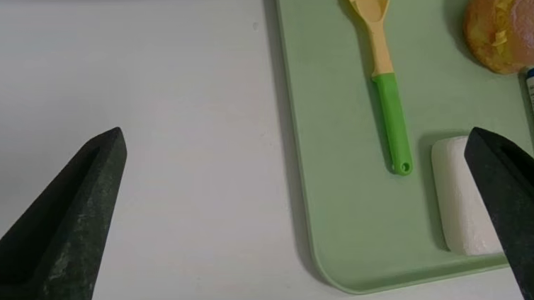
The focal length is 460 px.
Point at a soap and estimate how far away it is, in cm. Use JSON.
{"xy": [471, 236], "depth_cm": 32.2}
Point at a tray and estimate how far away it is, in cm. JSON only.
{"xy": [379, 250], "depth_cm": 33.1}
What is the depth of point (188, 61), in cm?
32.5
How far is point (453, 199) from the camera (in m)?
0.331
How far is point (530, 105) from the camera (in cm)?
38.3
